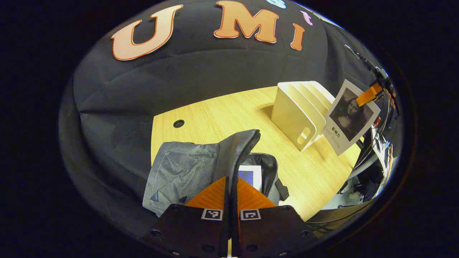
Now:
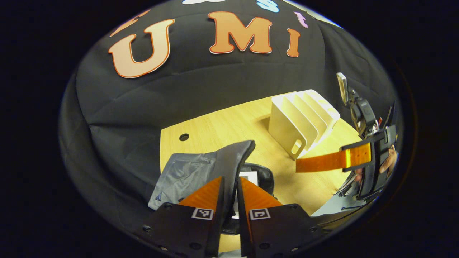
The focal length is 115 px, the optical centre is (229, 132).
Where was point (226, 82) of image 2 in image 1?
[227, 68]
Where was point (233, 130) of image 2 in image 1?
[233, 117]
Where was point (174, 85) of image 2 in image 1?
[171, 67]
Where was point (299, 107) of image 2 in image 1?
[305, 95]
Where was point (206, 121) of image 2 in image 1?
[204, 108]
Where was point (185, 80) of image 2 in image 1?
[184, 62]
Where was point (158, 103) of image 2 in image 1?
[152, 87]
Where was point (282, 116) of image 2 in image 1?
[288, 102]
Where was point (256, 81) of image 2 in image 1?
[258, 69]
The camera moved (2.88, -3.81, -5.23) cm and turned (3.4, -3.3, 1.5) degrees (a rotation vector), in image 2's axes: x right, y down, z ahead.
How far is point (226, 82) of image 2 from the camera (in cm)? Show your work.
Match in image 1: (227, 68)
Lens distortion: too large to triangulate
Estimated depth ≈ 59.8 cm
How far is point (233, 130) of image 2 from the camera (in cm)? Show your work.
Match in image 1: (233, 117)
Lens distortion: small
Corrected for the turn = (233, 117) rotated by (-3.4, 3.3, -1.5) degrees = (239, 124)
Shift in x = 239 − 233 = 6 px, too small to triangulate
Estimated depth ≈ 59.9 cm
